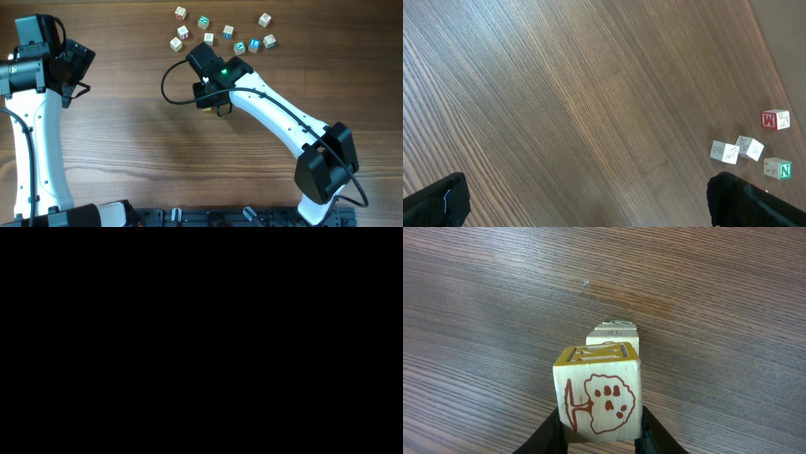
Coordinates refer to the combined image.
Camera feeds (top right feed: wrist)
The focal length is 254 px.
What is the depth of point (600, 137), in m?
0.38
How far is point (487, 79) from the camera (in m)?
0.33
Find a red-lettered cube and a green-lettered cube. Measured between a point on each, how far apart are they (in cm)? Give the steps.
Red-lettered cube: at (774, 120), depth ≈ 44.4 cm
Green-lettered cube: at (778, 168), depth ≈ 44.7 cm
Offset across the image ≈ 8.6 cm
Depth offset = 44.7 - 44.4 = 0.3 cm
Distance = √(offset across the image² + depth offset²) = √(8.6² + 0.3²) = 8.6 cm
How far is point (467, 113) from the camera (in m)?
0.32
